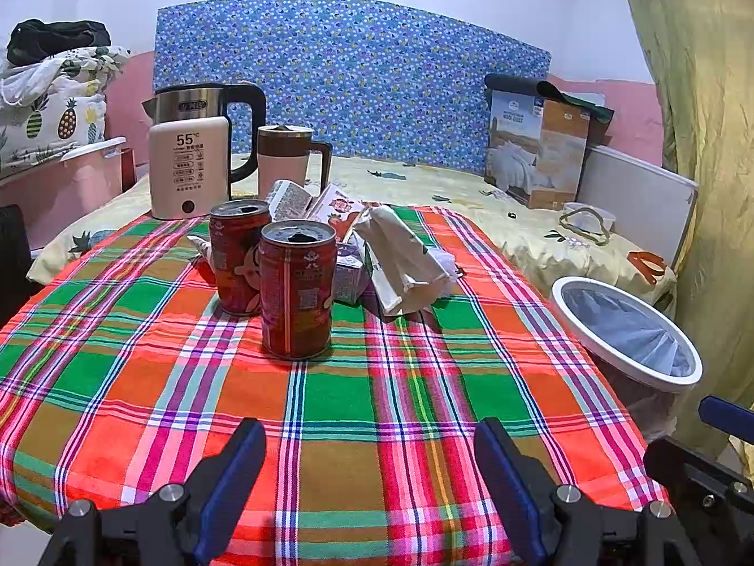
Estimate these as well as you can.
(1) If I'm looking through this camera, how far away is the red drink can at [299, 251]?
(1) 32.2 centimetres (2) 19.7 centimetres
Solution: 2
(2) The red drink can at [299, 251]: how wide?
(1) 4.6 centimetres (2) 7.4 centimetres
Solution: 1
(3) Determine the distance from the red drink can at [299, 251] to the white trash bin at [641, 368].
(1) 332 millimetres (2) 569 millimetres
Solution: 1
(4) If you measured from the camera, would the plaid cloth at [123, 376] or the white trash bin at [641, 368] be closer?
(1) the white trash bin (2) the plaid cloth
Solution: 2
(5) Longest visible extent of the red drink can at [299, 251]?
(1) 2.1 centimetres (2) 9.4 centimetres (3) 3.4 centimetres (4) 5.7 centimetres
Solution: 2
